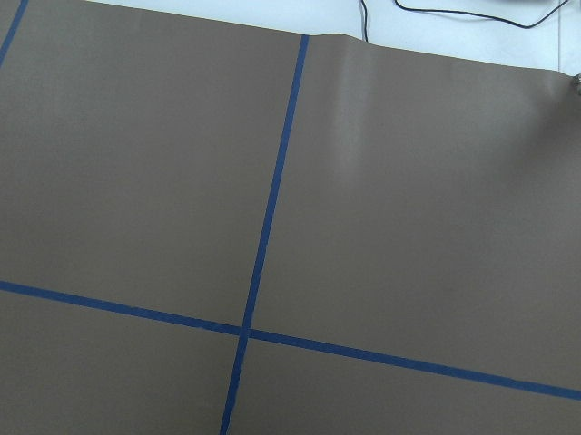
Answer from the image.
(1) What's the distance from my viewpoint to the spot at pixel (8,332)?
Solution: About 47.4 cm
(2) What is the depth value of the spot at pixel (227,59)?
Solution: About 56.6 cm
(3) depth of the spot at pixel (398,186)
Solution: About 52.1 cm
(4) In three-dimensional space, how far apart are the spot at pixel (46,20) and the spot at pixel (448,287)?
Solution: About 63.7 cm
(5) Can you tell how far the spot at pixel (46,20) is from the camera?
Solution: About 58.1 cm
(6) From the camera's point of view, is the spot at pixel (61,191) more than 20 cm away? Return a boolean.
Solution: True
(7) How far away does the spot at pixel (448,287) sit from the point where this was shot?
Solution: About 48.9 cm
